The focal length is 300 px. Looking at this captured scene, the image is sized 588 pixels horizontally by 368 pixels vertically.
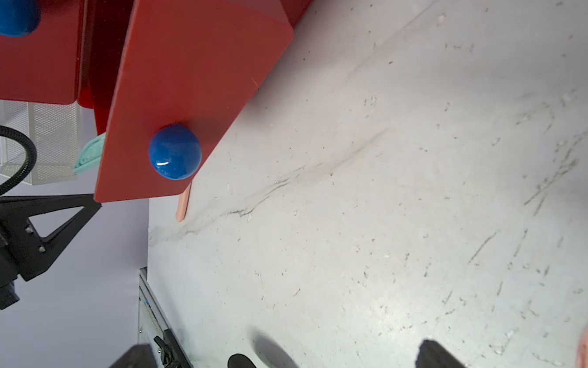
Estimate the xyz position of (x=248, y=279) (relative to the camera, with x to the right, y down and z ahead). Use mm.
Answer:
(-52, 100, 328)

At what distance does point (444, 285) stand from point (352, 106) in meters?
0.122

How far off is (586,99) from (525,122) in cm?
2.1

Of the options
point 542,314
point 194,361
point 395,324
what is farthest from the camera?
point 194,361

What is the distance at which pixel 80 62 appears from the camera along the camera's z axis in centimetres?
20.4

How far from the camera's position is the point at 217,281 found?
384 mm

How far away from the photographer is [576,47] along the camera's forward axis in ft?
0.426

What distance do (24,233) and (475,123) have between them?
14.11 inches

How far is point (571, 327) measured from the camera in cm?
13.2

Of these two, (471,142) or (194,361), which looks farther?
(194,361)

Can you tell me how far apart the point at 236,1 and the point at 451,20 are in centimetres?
12.0

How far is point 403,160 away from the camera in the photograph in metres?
0.188

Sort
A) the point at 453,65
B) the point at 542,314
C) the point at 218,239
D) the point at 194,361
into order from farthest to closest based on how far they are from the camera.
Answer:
the point at 194,361 > the point at 218,239 > the point at 453,65 > the point at 542,314

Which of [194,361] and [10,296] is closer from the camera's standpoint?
[10,296]

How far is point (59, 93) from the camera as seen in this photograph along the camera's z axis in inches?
8.68

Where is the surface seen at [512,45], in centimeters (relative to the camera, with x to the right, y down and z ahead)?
(10.3, -6.1, 14.6)

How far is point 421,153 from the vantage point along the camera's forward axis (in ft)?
0.587

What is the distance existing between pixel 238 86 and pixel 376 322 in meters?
0.168

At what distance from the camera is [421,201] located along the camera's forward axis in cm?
18.0

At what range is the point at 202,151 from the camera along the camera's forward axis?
18.7 centimetres

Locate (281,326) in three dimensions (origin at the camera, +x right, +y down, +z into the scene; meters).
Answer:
(-0.013, 0.129, 0.283)

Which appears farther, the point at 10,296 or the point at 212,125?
the point at 10,296

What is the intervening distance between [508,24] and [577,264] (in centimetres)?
10.5
